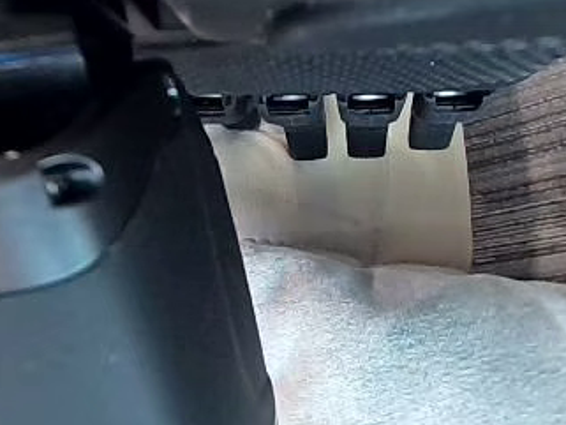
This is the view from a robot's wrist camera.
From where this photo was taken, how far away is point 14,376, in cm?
4.9 centimeters
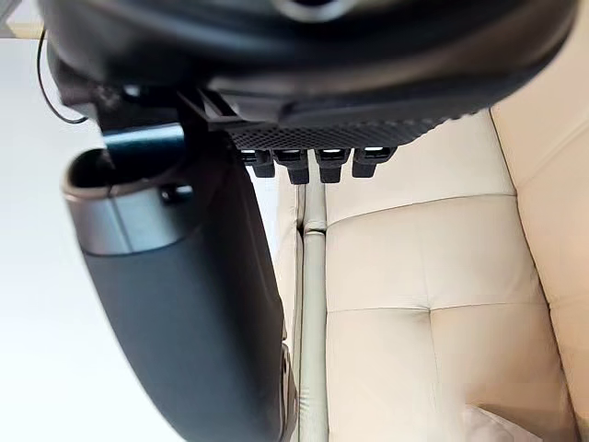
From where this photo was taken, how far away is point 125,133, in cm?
4.8 centimeters
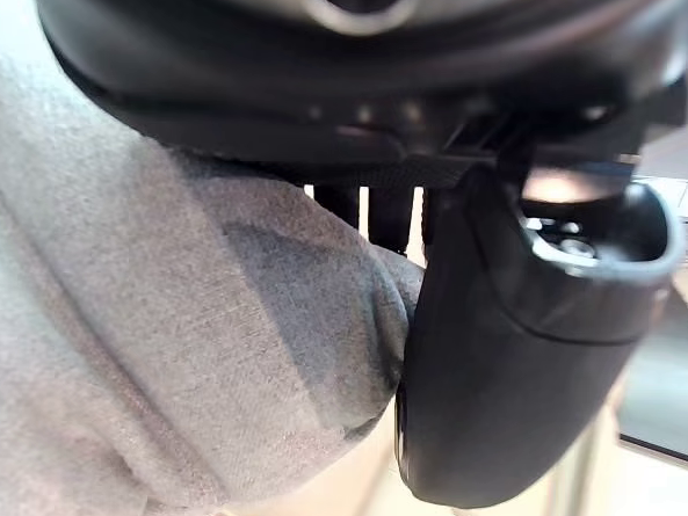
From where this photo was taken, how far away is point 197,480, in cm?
7.3 centimeters
